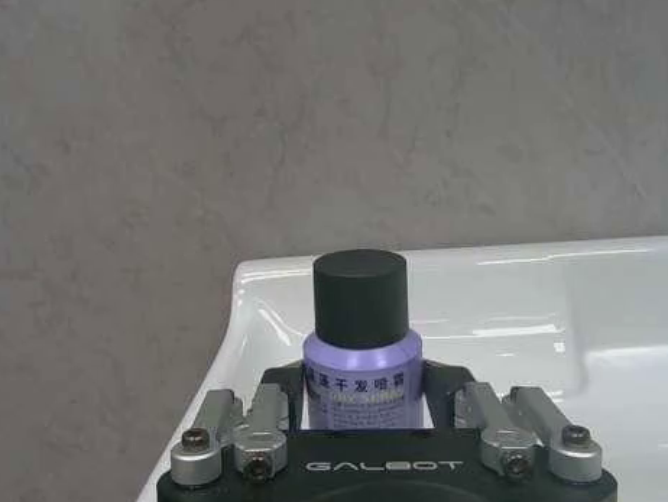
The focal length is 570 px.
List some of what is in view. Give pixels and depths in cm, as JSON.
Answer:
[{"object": "black cap", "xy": [362, 340], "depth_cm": 19.0}]

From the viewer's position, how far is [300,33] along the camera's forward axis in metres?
0.343

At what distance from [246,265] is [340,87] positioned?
0.129 meters

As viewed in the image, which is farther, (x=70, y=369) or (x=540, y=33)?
(x=70, y=369)

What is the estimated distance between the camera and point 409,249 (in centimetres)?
37.9

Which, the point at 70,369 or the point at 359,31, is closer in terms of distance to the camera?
the point at 359,31

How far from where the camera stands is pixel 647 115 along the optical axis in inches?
13.59

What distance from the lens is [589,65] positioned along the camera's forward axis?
0.338 m

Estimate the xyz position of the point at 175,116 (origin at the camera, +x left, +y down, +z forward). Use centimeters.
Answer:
(10.1, -8.6, 36.2)

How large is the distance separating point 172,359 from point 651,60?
37.3cm

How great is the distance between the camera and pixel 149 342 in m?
0.411

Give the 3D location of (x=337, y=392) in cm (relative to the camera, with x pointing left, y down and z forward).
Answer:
(-0.1, 4.8, 19.1)

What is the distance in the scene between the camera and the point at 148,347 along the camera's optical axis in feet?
1.355

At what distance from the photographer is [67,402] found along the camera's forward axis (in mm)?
431

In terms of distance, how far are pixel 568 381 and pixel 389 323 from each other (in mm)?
186

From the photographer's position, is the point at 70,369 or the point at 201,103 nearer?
the point at 201,103

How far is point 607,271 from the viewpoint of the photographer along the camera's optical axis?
0.351 meters

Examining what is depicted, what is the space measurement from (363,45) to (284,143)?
7.8cm
